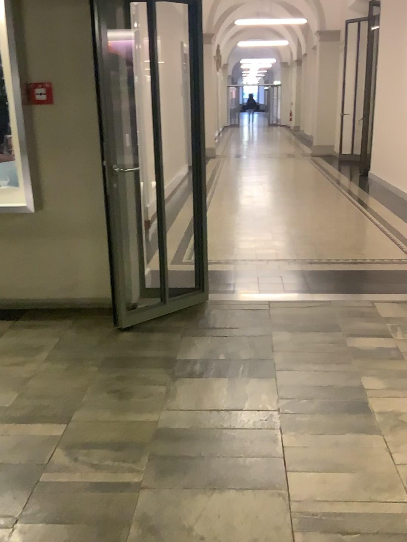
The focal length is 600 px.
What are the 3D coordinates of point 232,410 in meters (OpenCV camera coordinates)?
(0.14, 0.69, 2.95)

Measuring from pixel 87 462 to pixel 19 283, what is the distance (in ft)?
7.23

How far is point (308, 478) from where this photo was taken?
240 cm

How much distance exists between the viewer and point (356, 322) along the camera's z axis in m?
4.01

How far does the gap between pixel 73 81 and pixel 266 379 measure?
91.9 inches

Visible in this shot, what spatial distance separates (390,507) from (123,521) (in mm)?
985

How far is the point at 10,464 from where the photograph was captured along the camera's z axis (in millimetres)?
2544

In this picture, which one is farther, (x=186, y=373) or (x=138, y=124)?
(x=138, y=124)

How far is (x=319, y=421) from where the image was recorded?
111 inches

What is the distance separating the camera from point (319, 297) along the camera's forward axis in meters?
4.50

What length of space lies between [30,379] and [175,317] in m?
1.17

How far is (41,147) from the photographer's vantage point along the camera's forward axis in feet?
13.7

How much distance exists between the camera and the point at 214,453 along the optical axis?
260cm

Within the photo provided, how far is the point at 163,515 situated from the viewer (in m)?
2.21

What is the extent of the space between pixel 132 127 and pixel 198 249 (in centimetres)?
106

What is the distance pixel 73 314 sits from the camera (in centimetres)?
436

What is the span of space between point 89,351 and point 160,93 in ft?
6.48

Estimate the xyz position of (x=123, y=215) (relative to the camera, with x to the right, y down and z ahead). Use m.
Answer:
(-0.57, -0.40, 4.33)

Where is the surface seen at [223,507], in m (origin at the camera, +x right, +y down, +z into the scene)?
(0.07, 0.89, 2.25)
